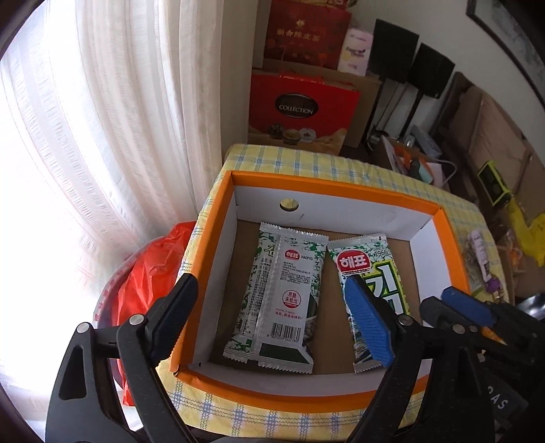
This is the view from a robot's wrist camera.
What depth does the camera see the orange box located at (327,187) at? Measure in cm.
19.2 cm.
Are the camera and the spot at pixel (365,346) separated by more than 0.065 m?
Yes.
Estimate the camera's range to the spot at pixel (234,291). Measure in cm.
Roughly 19.3 cm.
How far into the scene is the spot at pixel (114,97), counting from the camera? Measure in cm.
16.3 cm, roughly.
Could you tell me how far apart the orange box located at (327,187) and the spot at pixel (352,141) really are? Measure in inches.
The distance is about 22.8 in.
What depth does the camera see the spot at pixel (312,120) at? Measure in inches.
That's 20.9 in.
